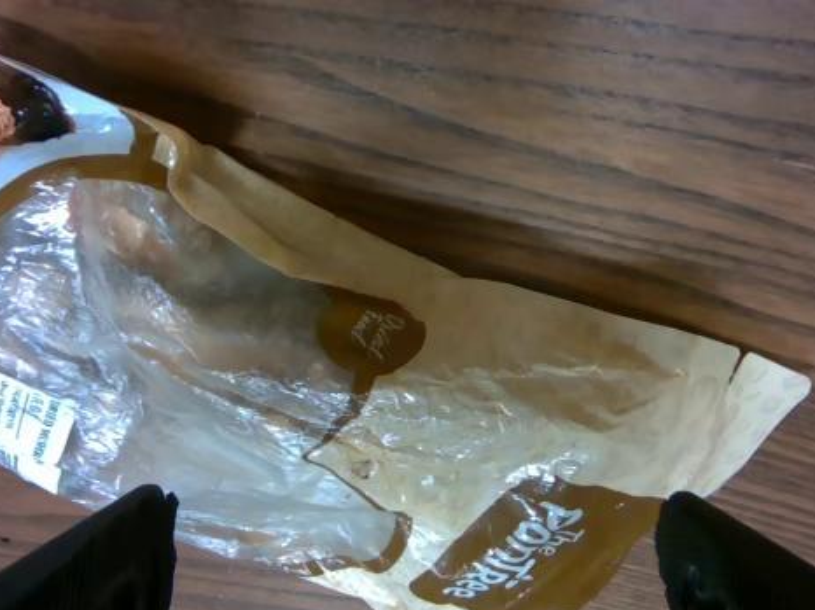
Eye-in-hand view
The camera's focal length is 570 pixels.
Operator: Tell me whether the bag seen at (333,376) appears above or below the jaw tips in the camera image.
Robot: above
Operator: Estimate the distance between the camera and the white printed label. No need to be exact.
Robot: 14 cm
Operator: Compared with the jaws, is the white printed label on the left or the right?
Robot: left
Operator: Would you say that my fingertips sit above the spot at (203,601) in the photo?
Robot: yes
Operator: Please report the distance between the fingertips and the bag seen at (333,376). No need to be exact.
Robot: 4 cm
